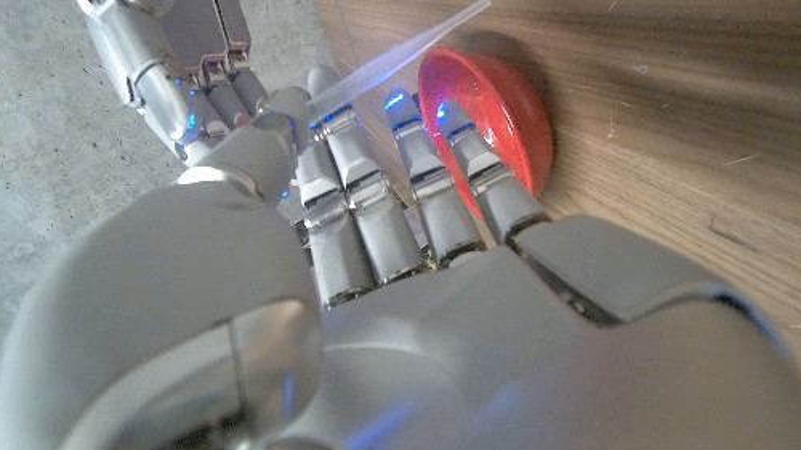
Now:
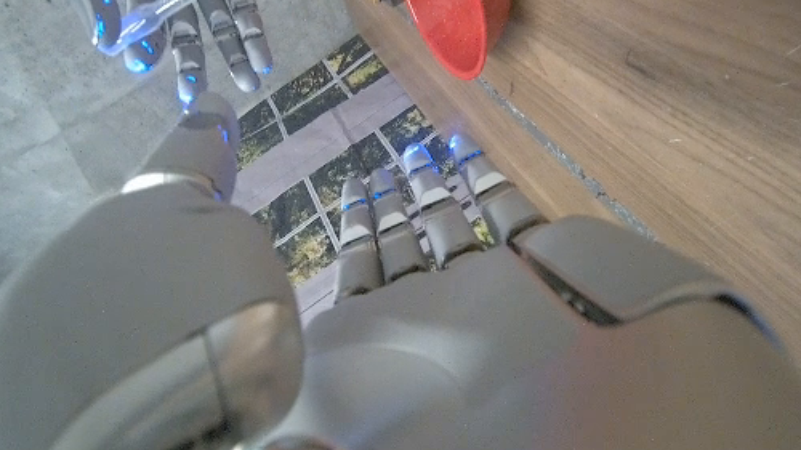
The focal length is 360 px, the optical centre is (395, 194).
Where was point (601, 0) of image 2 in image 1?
[668, 163]
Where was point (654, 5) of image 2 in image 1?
[744, 173]
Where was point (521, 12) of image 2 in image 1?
[561, 166]
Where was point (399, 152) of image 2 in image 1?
hidden
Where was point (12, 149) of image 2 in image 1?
[20, 284]
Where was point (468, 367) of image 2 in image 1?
moved
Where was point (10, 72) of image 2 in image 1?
[41, 209]
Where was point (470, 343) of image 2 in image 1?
moved
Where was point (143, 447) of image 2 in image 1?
on the gripper
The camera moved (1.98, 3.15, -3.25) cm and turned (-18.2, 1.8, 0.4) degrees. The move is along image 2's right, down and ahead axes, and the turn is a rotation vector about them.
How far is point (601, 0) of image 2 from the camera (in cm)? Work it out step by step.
Same point in image 1: (668, 163)
Lens distortion: small, but non-square pixels can throw off triangulation
Estimated depth ~ 23.1 cm
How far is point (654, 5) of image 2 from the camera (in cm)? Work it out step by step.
Same point in image 1: (744, 173)
Lens distortion: small, but non-square pixels can throw off triangulation
Estimated depth ~ 20.2 cm
